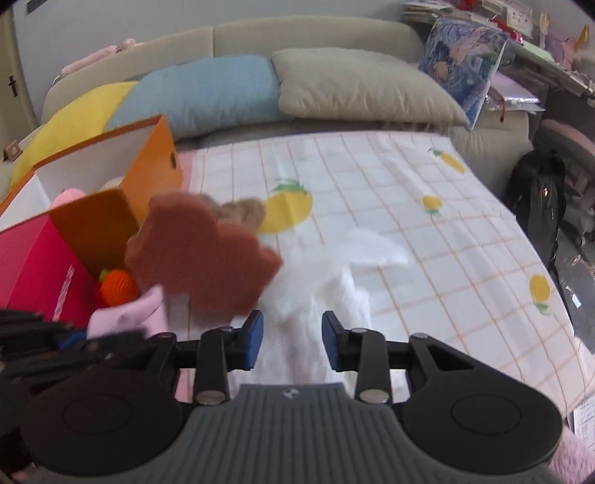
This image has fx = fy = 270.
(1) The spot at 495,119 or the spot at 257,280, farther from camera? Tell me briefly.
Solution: It would be the spot at 495,119.
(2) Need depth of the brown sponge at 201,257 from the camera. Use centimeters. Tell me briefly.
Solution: Its depth is about 19.9 cm.
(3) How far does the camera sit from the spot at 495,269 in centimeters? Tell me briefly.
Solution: It's about 27.3 cm away.
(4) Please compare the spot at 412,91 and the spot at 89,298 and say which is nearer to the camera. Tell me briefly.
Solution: The closer one is the spot at 89,298.
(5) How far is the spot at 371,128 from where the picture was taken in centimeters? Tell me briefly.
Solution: That's 57.2 cm.
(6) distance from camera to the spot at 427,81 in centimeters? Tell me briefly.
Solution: The depth is 53.8 cm.
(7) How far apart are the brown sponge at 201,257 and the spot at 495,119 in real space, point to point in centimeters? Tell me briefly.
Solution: ~87.5 cm
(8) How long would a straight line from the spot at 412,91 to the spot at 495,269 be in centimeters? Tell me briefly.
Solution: It's about 44.1 cm.
